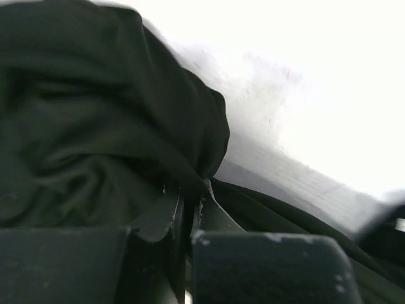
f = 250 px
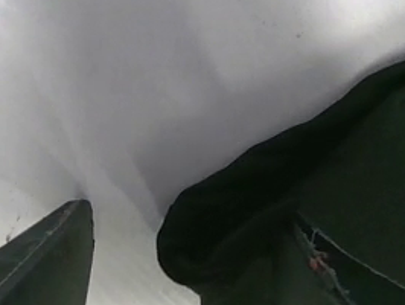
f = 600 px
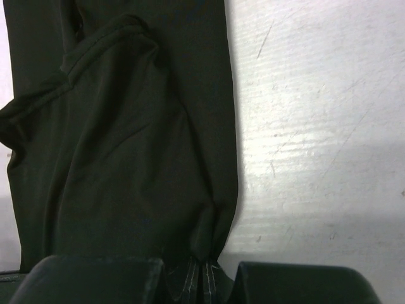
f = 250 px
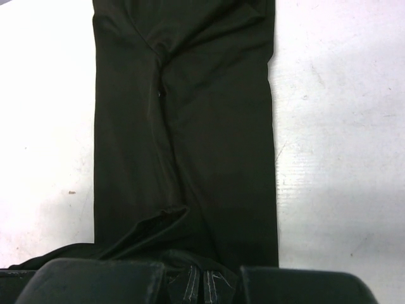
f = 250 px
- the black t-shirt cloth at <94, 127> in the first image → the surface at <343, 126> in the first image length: 7.2 inches
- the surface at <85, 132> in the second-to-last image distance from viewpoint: 6.9 inches
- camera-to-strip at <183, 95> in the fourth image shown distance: 10.8 inches
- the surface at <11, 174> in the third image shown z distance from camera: 9.0 inches
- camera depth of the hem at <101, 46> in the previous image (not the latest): 6.8 inches
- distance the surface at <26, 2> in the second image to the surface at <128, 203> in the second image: 2.1 inches
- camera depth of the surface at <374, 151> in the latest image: 8.1 inches
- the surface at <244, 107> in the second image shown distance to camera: 5.4 inches
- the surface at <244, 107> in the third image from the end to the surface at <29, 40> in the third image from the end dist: 1.9 inches
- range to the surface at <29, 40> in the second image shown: 4.9 inches
